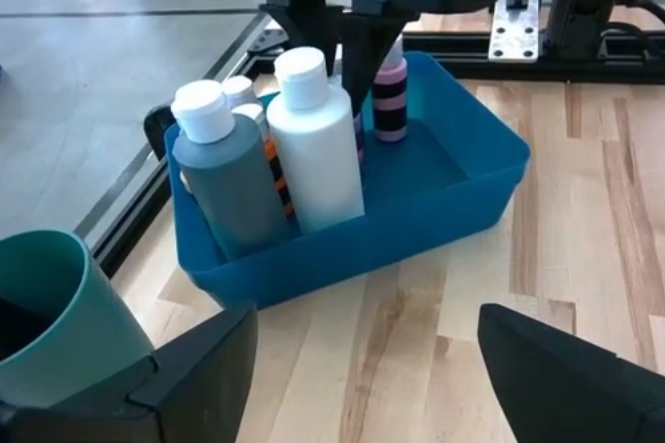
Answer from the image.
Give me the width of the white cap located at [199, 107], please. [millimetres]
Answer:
~25 millimetres
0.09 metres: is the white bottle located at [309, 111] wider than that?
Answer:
no
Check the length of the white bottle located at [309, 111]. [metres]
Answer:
~0.113 metres
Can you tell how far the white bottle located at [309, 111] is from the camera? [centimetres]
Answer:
~23.8 centimetres
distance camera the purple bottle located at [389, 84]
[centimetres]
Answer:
~38.0 centimetres
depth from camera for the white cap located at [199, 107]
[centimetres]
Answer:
~21.4 centimetres
